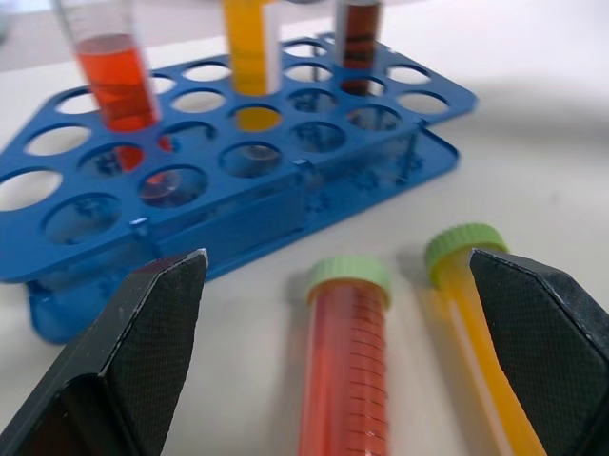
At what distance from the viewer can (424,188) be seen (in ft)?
0.713

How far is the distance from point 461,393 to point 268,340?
0.073 metres

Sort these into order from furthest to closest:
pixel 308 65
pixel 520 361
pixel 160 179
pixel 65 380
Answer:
pixel 308 65
pixel 160 179
pixel 520 361
pixel 65 380

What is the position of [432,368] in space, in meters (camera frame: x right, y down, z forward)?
(0.048, 0.052, 0.140)

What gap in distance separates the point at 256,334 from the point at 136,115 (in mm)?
122

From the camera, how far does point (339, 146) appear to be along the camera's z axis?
18.4cm

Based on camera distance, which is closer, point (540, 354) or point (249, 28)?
point (540, 354)

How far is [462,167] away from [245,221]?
14.0cm

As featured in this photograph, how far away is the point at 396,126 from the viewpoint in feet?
0.636

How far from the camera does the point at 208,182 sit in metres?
0.156

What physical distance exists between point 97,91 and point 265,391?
0.155m

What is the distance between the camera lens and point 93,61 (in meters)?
0.165

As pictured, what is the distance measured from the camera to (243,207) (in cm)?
16.6

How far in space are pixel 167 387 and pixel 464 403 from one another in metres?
0.105

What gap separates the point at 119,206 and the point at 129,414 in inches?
4.25

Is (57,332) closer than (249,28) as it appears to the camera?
Yes

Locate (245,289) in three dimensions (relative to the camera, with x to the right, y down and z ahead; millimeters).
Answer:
(-26, 27, 168)

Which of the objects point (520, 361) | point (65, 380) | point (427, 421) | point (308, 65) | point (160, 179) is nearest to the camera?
point (65, 380)

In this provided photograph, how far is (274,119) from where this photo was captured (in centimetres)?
20.3

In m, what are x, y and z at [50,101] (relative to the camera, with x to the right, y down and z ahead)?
(-0.145, -0.073, 0.213)

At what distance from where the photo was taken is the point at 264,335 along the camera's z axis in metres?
0.150

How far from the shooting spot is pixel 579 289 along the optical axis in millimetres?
69
